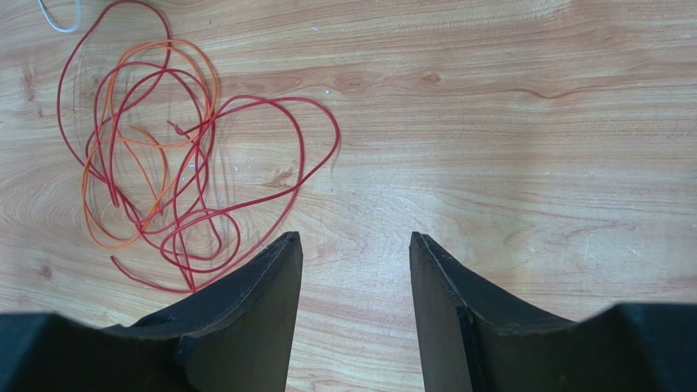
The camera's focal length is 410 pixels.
- the point at [481, 167] depth (from camera) (centimeters): 21.4
- the point at [472, 55] camera distance (centimeters): 21.4
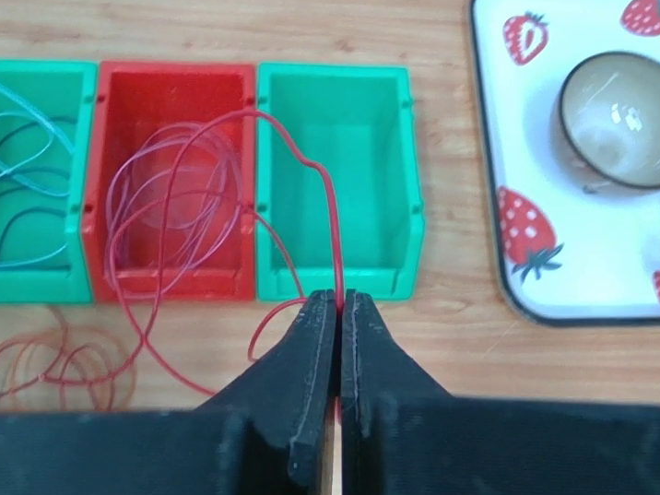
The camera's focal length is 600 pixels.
- the point at [575, 296] depth (from camera) (centimeters): 50.2
- the point at [602, 29] camera distance (centimeters): 59.8
